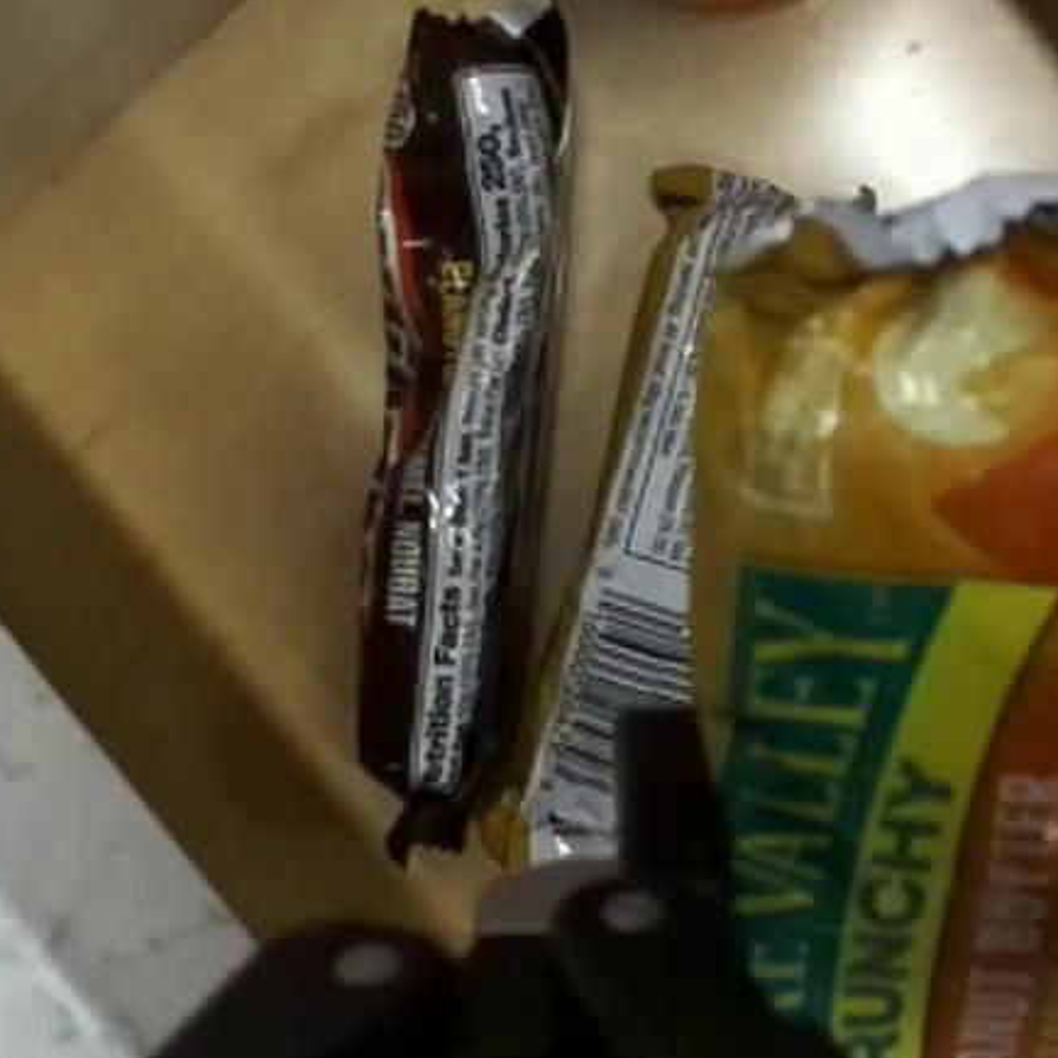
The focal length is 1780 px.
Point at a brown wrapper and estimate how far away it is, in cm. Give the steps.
Pixel: (477, 123)
Edges: (438, 846), (481, 18)
Apparent span = √((481 − 438)² + (846 − 18)²) = 829 px
True span ≈ 12.9 cm
Depth = focal length × true span ÷ apparent span = 1780 × 12.9 ÷ 829 = 27.7 cm
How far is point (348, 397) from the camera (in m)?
0.31
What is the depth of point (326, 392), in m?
0.31
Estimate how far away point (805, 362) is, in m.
0.13
